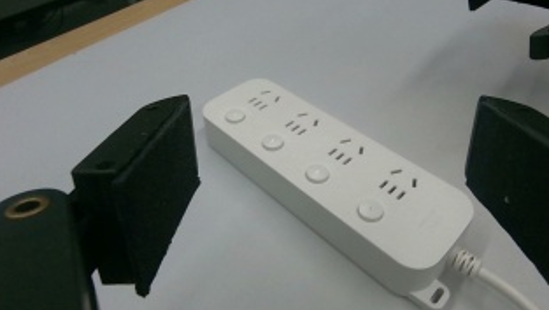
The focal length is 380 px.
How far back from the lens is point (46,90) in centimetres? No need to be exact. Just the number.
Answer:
39
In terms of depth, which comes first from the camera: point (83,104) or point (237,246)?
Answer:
point (237,246)
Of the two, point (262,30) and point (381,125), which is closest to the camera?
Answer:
point (381,125)
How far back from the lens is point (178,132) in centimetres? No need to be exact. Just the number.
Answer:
10
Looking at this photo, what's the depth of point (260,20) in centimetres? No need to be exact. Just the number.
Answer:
48
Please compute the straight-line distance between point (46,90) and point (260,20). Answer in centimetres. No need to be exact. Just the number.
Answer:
25
